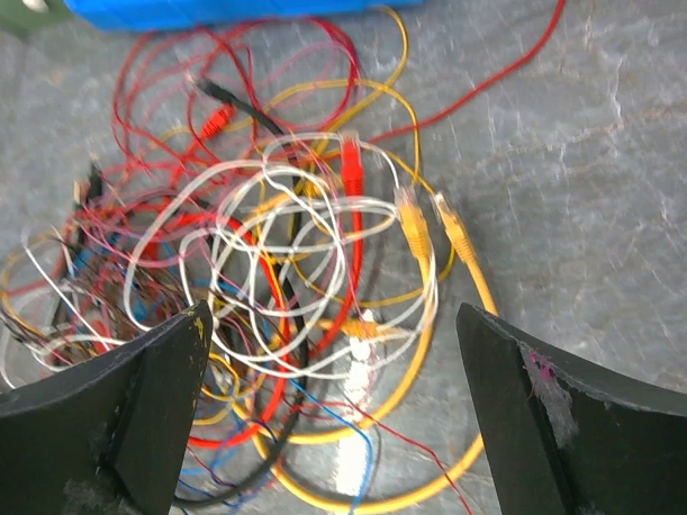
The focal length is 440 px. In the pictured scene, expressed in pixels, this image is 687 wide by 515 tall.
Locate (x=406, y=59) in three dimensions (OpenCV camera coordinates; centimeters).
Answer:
(4.4, -14.0, 30.8)

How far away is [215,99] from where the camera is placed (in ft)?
1.208

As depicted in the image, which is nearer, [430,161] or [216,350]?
[430,161]

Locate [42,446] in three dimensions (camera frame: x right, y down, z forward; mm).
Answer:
(-45, 28, 65)

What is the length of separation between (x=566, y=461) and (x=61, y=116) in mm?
525

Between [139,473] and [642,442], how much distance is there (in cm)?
9.6

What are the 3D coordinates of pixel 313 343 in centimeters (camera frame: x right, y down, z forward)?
(-2.0, 5.7, 29.5)

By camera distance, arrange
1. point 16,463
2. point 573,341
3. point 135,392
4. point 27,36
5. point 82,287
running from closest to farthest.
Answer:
point 16,463 < point 135,392 < point 573,341 < point 82,287 < point 27,36

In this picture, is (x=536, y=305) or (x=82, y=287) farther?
(x=82, y=287)

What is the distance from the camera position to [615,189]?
9.80 inches

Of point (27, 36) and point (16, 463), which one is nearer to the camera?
point (16, 463)

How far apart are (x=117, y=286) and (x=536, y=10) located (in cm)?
36.4

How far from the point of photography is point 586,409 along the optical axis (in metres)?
0.074

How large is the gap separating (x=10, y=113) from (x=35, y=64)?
6.1 centimetres

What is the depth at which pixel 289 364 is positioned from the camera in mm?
292

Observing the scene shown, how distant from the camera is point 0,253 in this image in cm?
45.0

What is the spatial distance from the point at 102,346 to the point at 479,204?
0.991ft

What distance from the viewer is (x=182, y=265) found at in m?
0.335

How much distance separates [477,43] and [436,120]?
5.8 cm

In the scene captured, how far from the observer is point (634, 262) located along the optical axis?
0.241 m

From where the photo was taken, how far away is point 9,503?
0.199ft

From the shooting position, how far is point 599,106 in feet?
0.846

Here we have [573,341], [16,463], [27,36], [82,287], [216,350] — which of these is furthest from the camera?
[27,36]
